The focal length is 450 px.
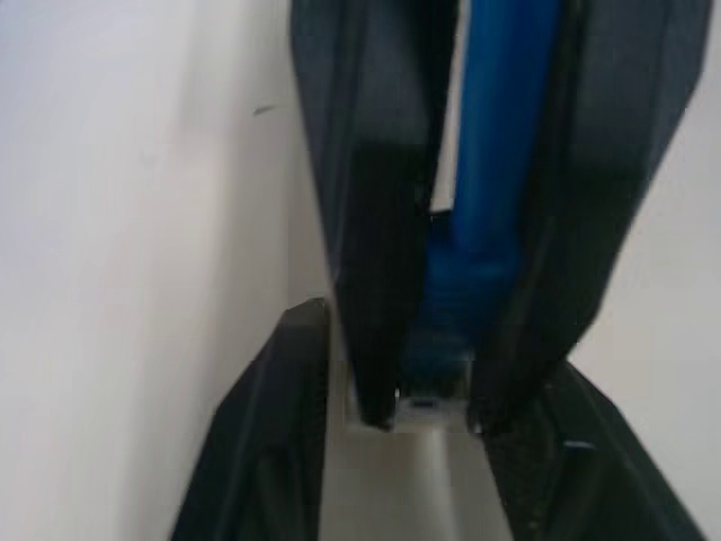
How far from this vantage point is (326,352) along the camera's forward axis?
78 mm

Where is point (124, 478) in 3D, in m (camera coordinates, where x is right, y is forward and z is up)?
(-0.051, 0.095, -0.045)

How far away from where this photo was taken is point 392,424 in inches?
2.98

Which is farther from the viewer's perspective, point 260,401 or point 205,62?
point 205,62

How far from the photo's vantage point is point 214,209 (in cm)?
12.1

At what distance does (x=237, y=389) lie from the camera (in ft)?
0.219

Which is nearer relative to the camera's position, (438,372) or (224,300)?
(438,372)

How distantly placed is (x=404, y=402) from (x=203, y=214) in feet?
0.258

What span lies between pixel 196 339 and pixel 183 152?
57 millimetres

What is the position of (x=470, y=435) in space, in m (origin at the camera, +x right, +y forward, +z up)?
(0.022, 0.091, -0.034)

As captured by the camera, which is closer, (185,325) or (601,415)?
(601,415)

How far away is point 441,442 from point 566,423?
32 millimetres

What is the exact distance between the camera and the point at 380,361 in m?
0.064

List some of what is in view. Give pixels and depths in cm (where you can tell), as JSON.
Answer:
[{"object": "white coupler", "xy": [419, 407], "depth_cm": 7.3}, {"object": "blue cable", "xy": [496, 148]}]

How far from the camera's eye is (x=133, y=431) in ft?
0.323

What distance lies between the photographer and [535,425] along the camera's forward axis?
0.069 metres

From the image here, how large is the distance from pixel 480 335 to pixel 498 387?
0.010m

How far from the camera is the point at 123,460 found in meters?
0.096
